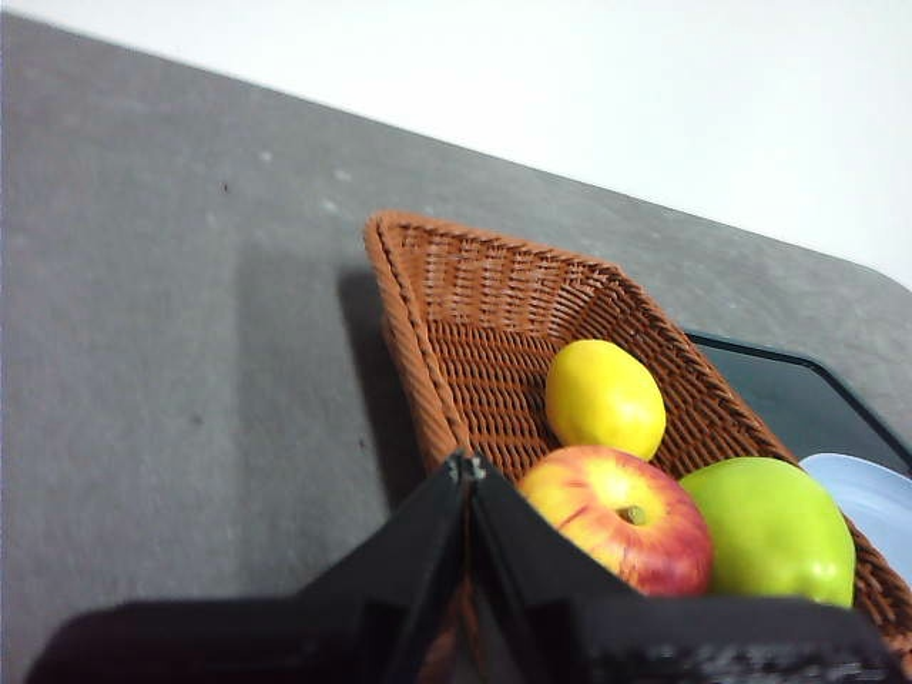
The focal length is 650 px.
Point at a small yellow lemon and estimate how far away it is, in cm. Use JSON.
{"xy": [604, 398], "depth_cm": 31.4}
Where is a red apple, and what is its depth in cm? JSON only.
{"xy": [620, 516], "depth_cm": 22.2}
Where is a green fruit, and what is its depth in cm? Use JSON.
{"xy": [771, 530], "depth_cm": 23.8}
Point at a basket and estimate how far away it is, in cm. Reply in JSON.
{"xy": [472, 321], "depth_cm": 42.2}
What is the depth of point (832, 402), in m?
0.560
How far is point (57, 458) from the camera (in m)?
0.240
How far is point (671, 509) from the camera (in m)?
0.230
